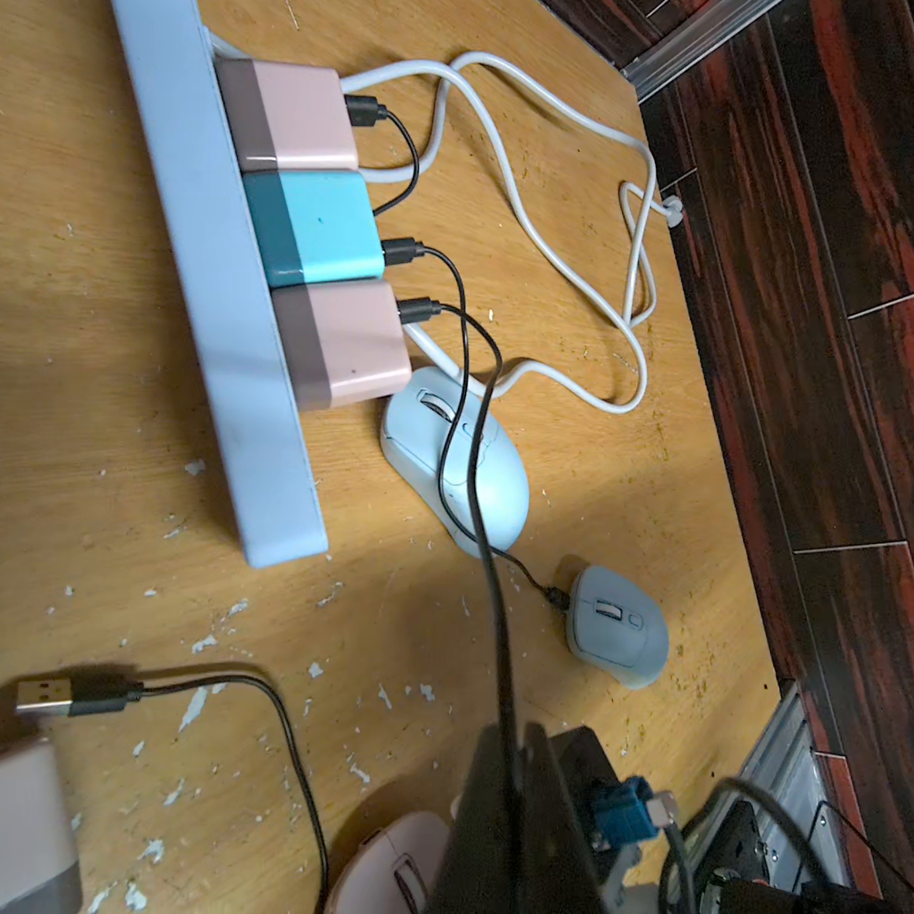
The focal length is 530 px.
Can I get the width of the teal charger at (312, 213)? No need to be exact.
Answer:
Around 4 cm
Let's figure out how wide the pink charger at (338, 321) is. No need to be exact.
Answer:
Around 4 cm
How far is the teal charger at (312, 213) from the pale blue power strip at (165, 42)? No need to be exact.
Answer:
Around 7 cm
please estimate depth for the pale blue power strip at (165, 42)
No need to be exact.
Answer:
Around 18 cm
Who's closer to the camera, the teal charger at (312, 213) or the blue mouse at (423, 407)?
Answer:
The teal charger
